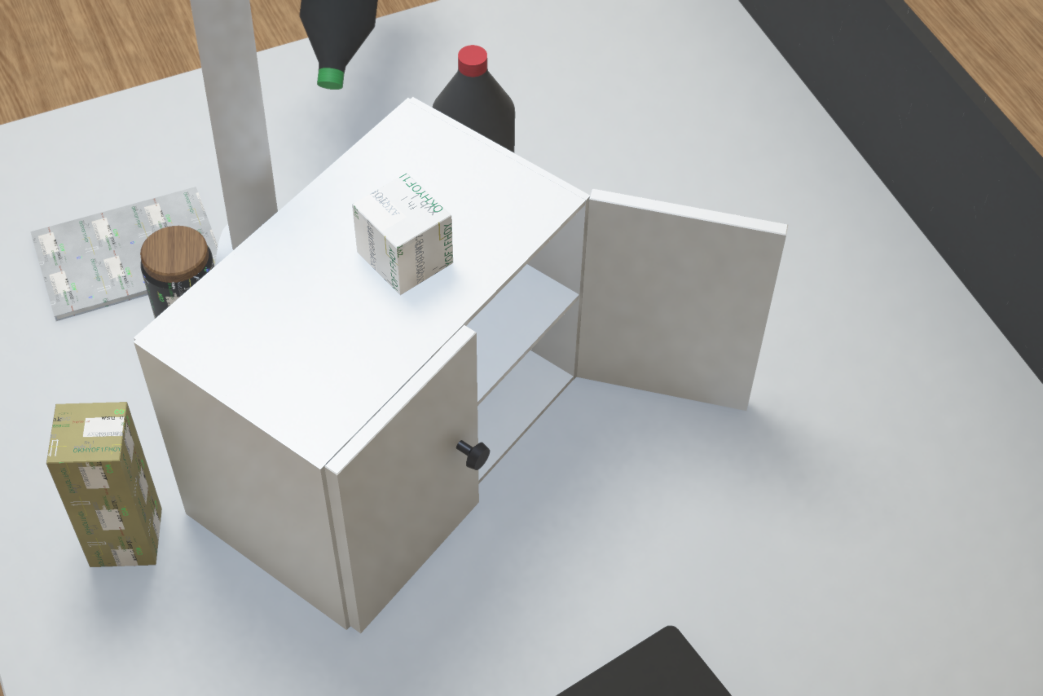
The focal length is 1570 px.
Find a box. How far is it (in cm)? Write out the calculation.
Pixel: (403, 233)
Edge pixels: (377, 189), (430, 276)
Size in pixels = √((430 - 377)² + (276 - 189)²) = 102 px
Physical size ≈ 9.2 cm
Distance = focal length × physical size / size in pixels = 1570 × 9.2 / 102 = 141.6 cm
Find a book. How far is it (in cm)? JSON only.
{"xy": [110, 251], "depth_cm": 181.6}
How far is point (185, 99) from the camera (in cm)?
198.1
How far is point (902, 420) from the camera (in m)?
1.700
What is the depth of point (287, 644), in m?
1.530
